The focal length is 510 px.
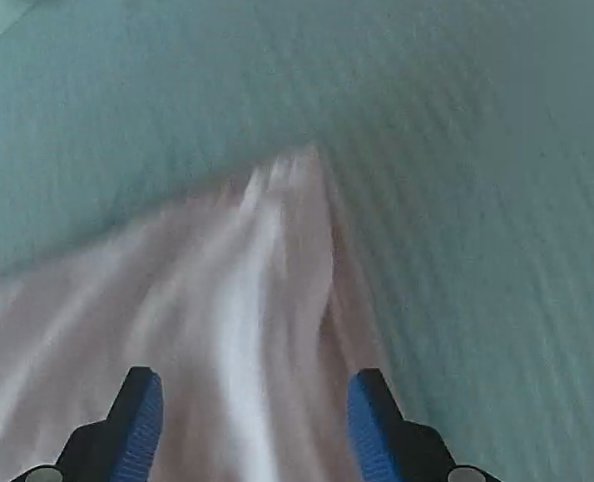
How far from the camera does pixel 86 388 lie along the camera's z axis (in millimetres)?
182

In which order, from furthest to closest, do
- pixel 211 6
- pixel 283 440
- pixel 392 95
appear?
pixel 211 6
pixel 392 95
pixel 283 440

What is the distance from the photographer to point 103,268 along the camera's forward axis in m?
0.196

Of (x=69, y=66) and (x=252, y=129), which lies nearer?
(x=252, y=129)

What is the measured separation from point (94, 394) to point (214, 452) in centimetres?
5.3

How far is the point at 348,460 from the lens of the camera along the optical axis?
15.9 centimetres

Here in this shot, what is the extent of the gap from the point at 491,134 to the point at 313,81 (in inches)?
2.86

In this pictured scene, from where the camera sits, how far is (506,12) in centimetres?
19.0

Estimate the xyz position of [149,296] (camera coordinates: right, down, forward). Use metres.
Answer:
(-0.056, 0.021, 0.189)

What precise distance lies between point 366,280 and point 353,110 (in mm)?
66

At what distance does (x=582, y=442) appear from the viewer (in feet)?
0.472

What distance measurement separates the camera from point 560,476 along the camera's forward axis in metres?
0.143

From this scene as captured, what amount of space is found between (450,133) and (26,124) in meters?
0.200

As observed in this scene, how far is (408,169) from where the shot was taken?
18.2 cm

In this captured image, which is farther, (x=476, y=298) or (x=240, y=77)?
(x=240, y=77)

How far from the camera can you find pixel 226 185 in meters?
0.195

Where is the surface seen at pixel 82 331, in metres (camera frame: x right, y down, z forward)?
(-0.084, 0.036, 0.189)

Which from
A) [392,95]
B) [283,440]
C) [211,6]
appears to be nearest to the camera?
[283,440]

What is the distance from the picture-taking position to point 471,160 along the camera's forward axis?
0.178 m

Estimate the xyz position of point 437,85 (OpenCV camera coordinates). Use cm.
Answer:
(5.5, -6.0, 18.8)

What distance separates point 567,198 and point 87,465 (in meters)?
0.168

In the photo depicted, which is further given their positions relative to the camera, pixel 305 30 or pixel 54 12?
pixel 54 12

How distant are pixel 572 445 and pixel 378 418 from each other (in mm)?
96
